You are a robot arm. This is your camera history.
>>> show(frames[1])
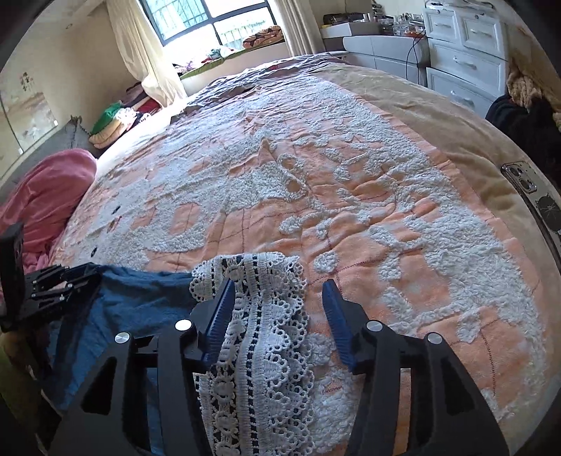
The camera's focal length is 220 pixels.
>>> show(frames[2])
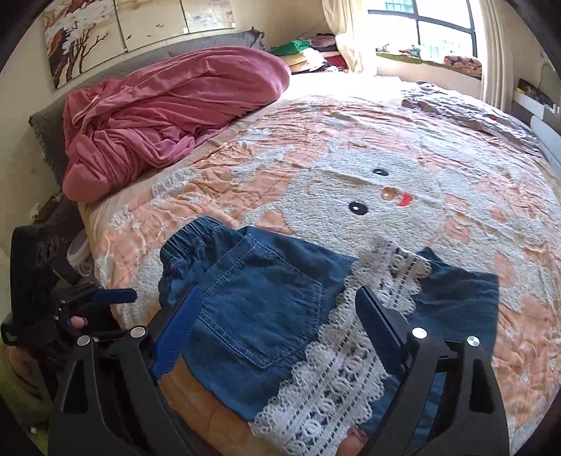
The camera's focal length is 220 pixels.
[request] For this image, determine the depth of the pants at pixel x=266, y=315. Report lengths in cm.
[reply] around 18.8 centimeters
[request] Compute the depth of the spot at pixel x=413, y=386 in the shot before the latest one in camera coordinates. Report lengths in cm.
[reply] around 5.1 centimeters
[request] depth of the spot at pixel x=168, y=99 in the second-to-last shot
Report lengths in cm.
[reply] around 197.1 centimeters
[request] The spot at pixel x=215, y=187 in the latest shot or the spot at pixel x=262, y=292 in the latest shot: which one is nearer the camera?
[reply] the spot at pixel x=262, y=292 in the latest shot
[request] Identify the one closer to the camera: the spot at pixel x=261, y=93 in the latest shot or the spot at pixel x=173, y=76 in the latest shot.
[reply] the spot at pixel x=173, y=76 in the latest shot
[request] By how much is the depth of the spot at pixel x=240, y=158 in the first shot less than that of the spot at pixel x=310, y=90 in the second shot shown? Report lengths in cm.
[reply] 64.2 centimeters
